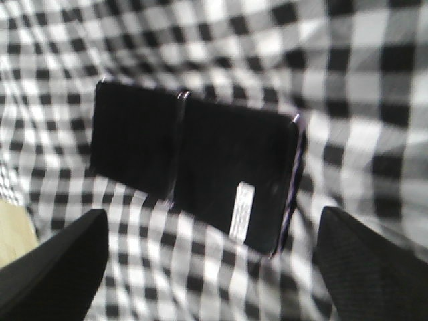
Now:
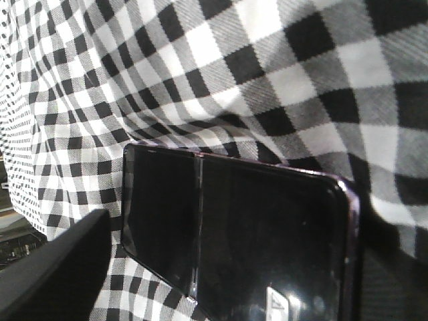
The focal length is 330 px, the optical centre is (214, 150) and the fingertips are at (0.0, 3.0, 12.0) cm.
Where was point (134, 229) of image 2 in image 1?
[106, 151]
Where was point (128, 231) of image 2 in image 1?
[98, 155]
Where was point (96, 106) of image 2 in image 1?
[71, 41]
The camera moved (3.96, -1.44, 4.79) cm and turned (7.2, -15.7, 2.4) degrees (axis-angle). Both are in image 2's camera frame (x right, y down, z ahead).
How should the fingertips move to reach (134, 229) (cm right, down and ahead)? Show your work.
In image 1: (106, 151)
Lens distortion: small
With the camera's turn undone = (106, 151) rotated by (-7.2, 15.7, -2.4) degrees = (201, 194)
Disparity in x = 201 - 134 = 67 px
Pixels from centre = 201 - 214 = -13 px
Depth = (focal length * move right - pixels from centre * move ahead) / disparity = (330 * 3.96 - (-13) * 4.79) / 67 = (1306.8 - (-62.27)) / 67 = 1369.07 / 67 = 20.4 cm
Right of the camera = (x - centre x) * depth / focal length = (134 - 214) * 20.4 / 330 = -4.9 cm
Down from the camera = (y - centre y) * depth / focal length = (229 - 150) * 20.4 / 330 = 4.9 cm
From the fingertips = (right, down, depth) - fingertips = (-4.9, 4.9, 20.4) - (0.0, 3.0, 12.0) = (-4.9, 1.9, 8.4) cm
Would closing now pinch that exact spot? no
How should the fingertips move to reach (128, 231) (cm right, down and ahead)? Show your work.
In image 1: (98, 155)
Lens distortion: small
With the camera's turn undone = (98, 155) rotated by (-7.2, 15.7, -2.4) degrees = (193, 198)
Disparity in x = 193 - 128 = 65 px
Pixels from centre = 193 - 214 = -21 px
Depth = (focal length * move right - pixels from centre * move ahead) / disparity = (330 * 3.96 - (-21) * 4.79) / 65 = (1306.8 - (-100.59)) / 65 = 1407.39 / 65 = 21.7 cm
Right of the camera = (x - centre x) * depth / focal length = (128 - 214) * 21.7 / 330 = -5.7 cm
Down from the camera = (y - centre y) * depth / focal length = (231 - 150) * 21.7 / 330 = 5.3 cm
From the fingertips = (right, down, depth) - fingertips = (-5.7, 5.3, 21.7) - (0.0, 3.0, 12.0) = (-5.7, 2.3, 9.7) cm
Would closing now pinch that exact spot? no
